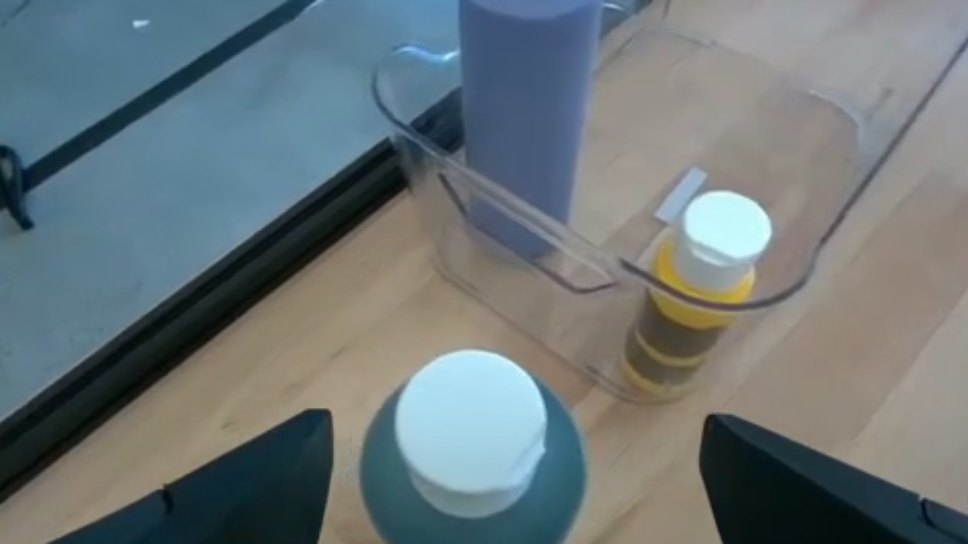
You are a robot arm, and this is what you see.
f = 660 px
What's the actual width across the white cap near (469, 407), in centimetres? Round it. Leave out the unit.

3

Find the distance between the yellow bottle and the camera. Give it in centimetres. Round it. Leave out the unit.

20

